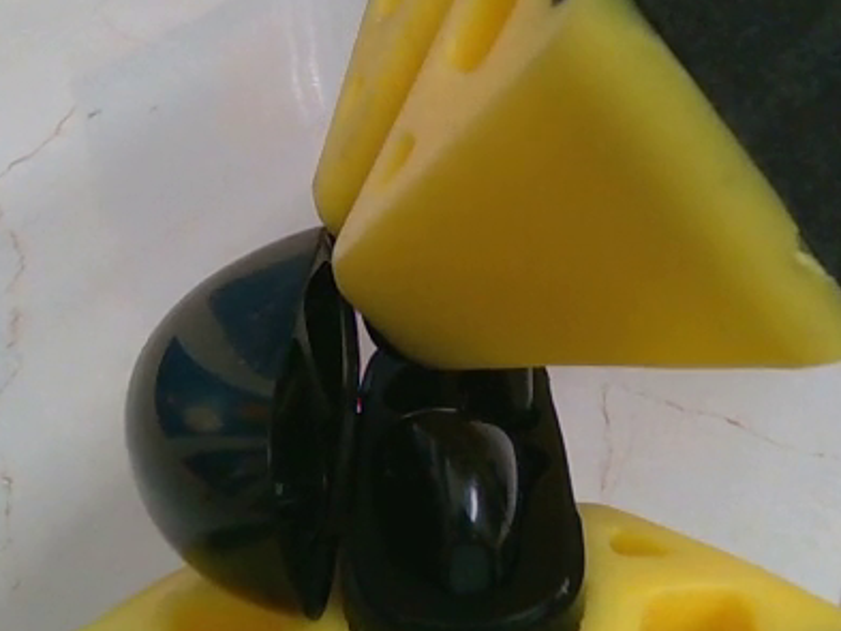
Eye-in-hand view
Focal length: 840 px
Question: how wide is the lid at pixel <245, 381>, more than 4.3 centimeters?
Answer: no

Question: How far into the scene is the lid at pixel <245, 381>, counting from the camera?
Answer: 6.8 centimeters

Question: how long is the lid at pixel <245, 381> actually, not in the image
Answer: 3.0 centimeters

